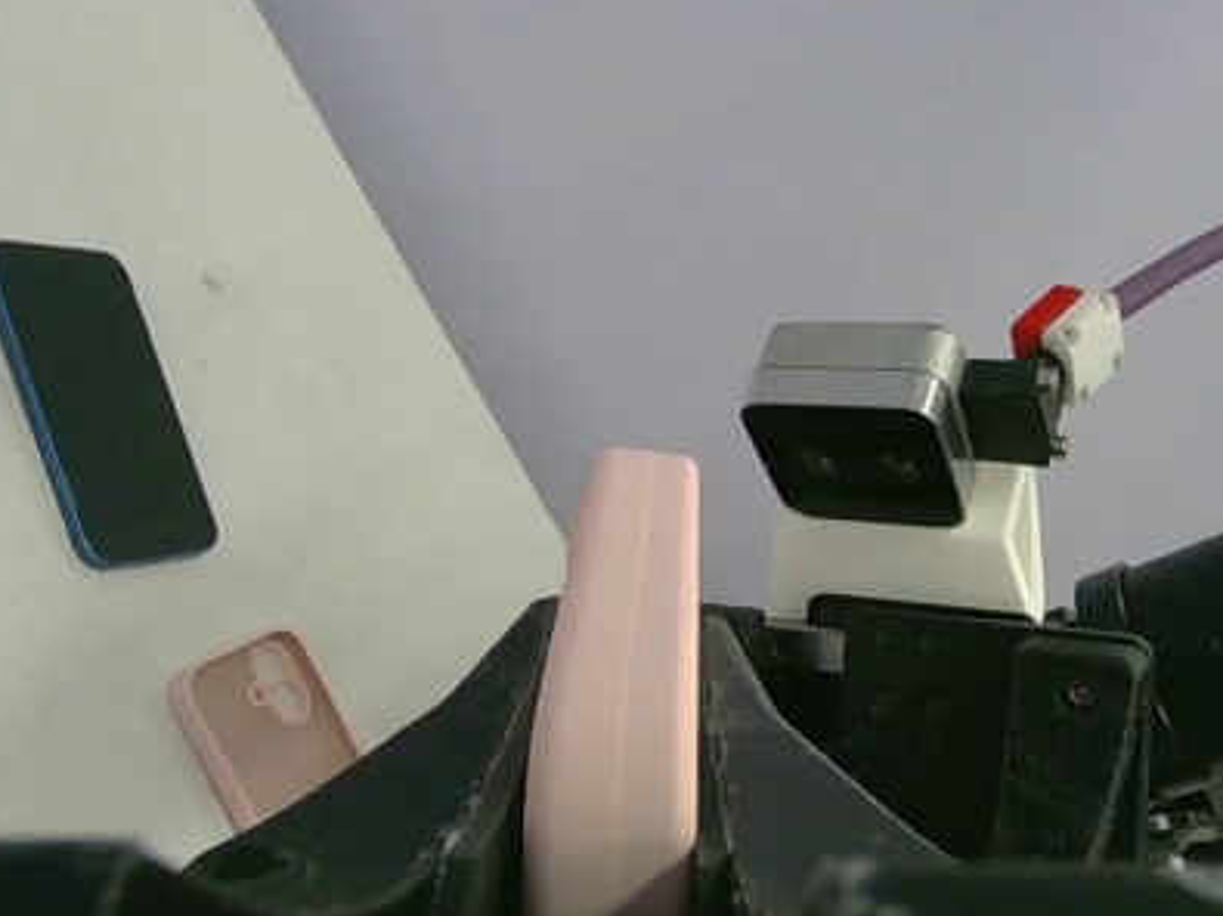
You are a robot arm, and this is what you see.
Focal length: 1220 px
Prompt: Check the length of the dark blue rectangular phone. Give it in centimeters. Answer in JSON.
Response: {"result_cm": 14.6}

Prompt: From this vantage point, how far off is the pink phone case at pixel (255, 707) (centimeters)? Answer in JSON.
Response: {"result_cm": 52.7}

